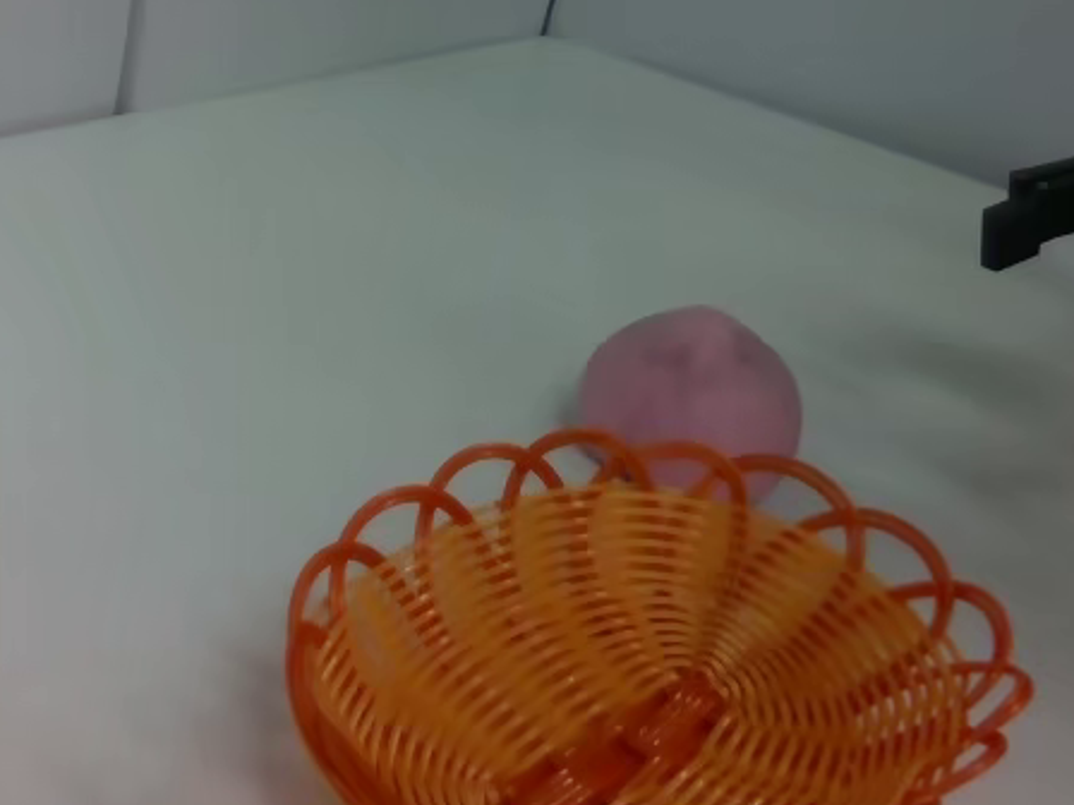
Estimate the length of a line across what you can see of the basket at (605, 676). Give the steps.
Actual span ~ 15.0 cm
Edges: (288, 655), (1010, 655)
Span in pixels = 1010 - 288 = 722 px
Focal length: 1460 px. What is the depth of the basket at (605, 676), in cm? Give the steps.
Distance from the camera = focal length * actual span / span in pixels = 1460 * 15.0 / 722 = 30.3 cm
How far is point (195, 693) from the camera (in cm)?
30.6
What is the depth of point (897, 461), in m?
0.471
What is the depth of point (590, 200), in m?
0.640
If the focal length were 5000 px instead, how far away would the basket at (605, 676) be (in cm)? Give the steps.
Distance from the camera = focal length * actual span / span in pixels = 5000 * 15.0 / 722 = 103.9 cm
